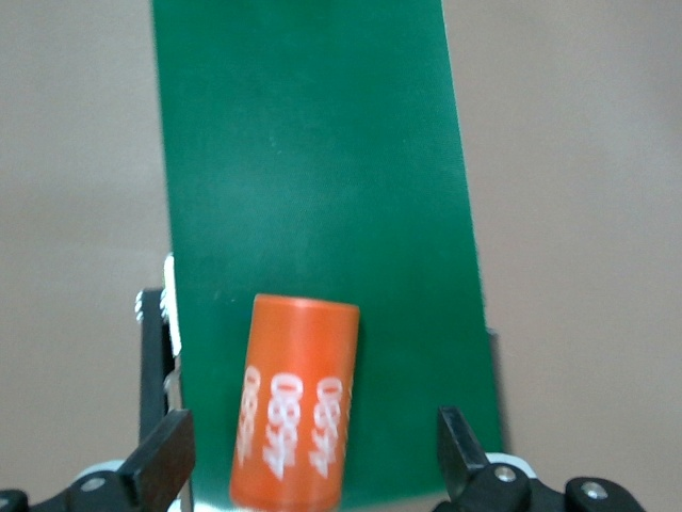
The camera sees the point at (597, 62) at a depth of 31.3 cm.
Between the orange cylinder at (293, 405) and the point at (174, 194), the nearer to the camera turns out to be the orange cylinder at (293, 405).
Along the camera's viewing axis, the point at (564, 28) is 31.2 cm out.
